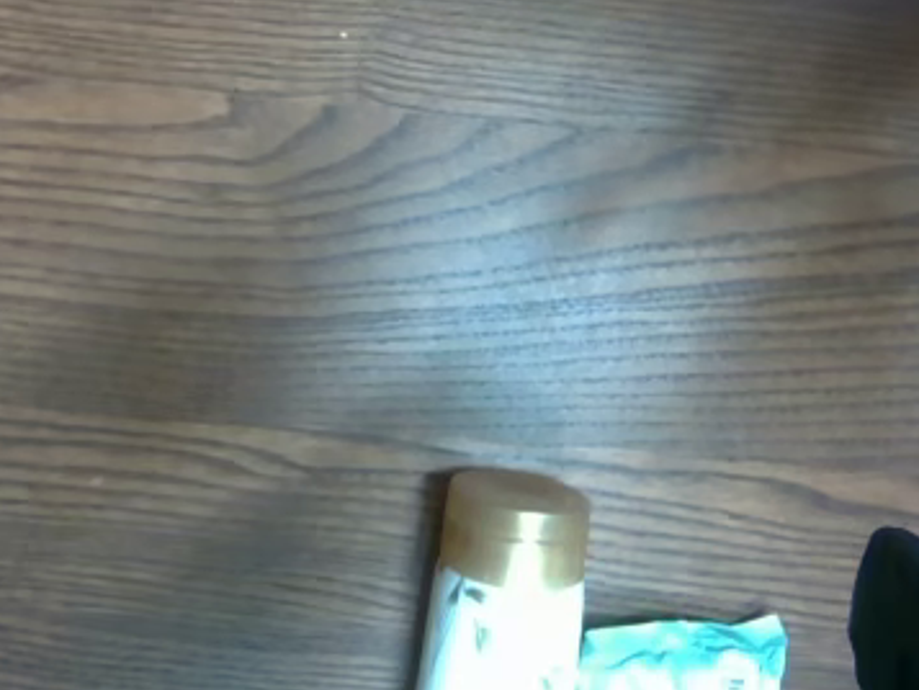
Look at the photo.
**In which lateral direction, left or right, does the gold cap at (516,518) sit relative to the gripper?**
Easy: right.

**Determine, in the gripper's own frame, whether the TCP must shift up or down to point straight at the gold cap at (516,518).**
Shift down.

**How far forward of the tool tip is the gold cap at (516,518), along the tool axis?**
It's 0.131 metres.

